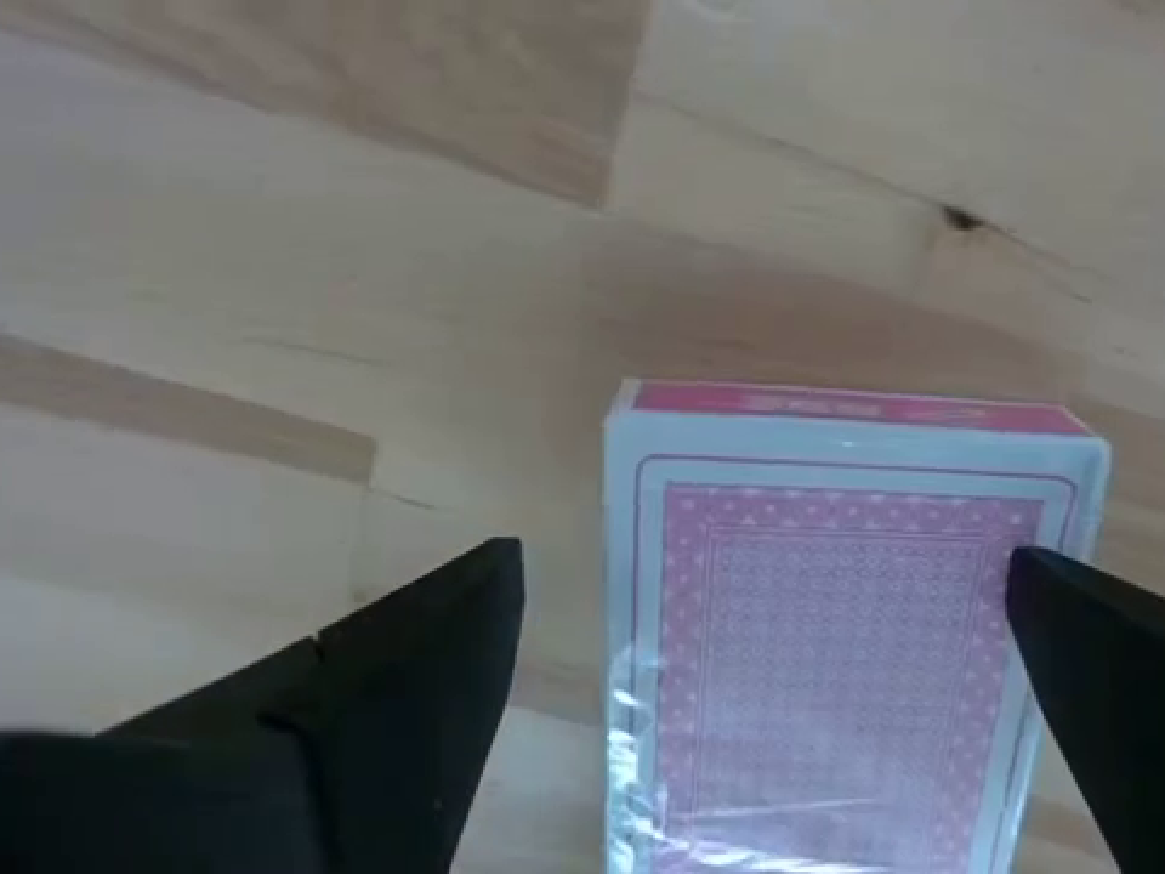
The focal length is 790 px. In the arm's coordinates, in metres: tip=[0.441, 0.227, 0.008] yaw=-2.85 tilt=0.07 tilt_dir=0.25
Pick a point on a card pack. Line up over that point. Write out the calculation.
Card pack: at (848, 637)
Where the gripper would land: (774, 574)
Error right in the picture ≈ 0.011 m
Error up in the picture ≈ -0.008 m
Picture right, in the arm's axes = (cos(yaw), sin(yaw)) = (cos(-2.85), sin(-2.85)) = (-0.958, -0.287)
Picture up, in the arm's axes = (-sin(yaw), cos(yaw)) = (0.287, -0.958)
Move = error right × picture right + error up × picture up = 0.011 × (-0.958, -0.287) + (-0.008) × (0.287, -0.958) = (-0.013, 0.005) m
Goal = tip + move = (0.441, 0.227) + (-0.013, 0.005) = (0.428, 0.232) m
Distance to move = √((-0.013)² + 0.005²) = 0.014 m
Already lined up (within 0.02 m)? 0.014 < 0.02, so yes
